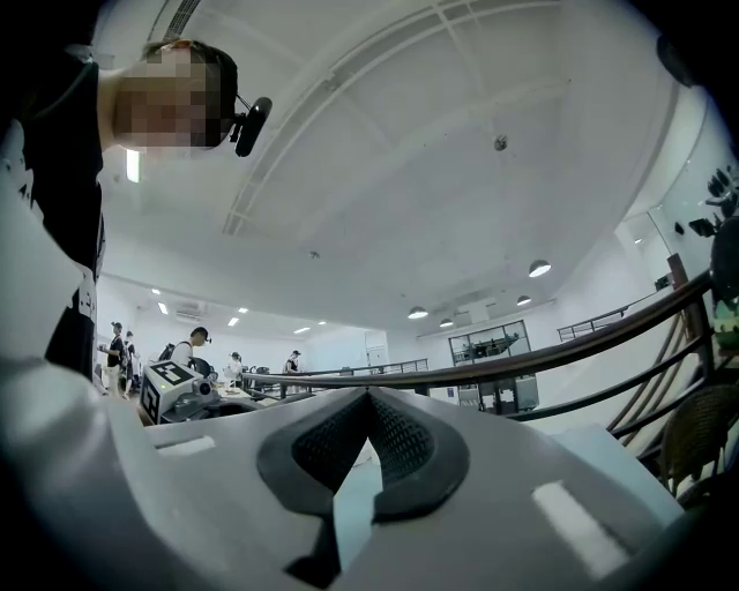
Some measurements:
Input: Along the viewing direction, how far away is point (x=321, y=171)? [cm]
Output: Roughly 216.8 cm.
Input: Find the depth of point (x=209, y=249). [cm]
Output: Estimated at 250.8 cm.
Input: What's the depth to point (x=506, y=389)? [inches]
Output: Roughly 236.7 in from the viewpoint.
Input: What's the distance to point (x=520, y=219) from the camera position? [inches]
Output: About 118.9 in.
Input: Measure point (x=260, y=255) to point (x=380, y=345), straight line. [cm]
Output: My estimate is 476.2 cm.
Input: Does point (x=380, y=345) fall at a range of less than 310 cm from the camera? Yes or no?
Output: No
